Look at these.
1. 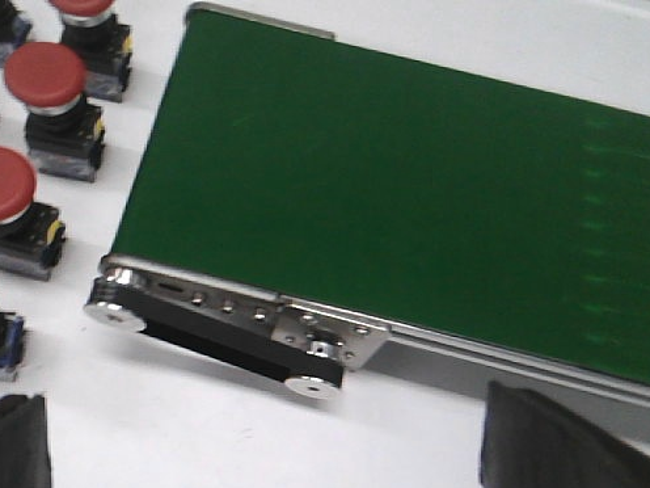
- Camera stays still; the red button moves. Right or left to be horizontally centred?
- Right.
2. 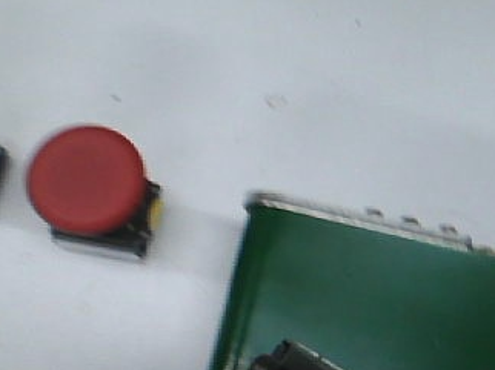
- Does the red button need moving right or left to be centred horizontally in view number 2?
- Right.
